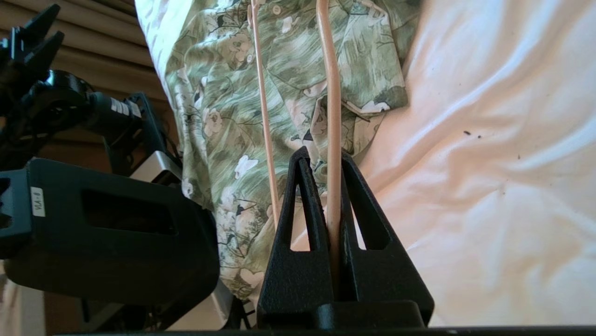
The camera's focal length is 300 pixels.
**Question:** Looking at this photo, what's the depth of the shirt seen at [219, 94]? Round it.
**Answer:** About 46 centimeters.

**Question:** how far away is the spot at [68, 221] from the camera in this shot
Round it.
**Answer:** About 34 centimeters.

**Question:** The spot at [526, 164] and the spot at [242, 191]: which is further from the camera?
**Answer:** The spot at [242, 191].

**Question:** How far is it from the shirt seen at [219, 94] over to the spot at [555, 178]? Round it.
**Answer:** About 41 centimeters.

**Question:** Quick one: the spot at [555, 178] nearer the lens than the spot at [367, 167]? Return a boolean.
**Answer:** True

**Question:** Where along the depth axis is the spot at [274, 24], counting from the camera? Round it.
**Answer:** About 40 centimeters.

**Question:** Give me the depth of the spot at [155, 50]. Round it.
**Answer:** About 68 centimeters.

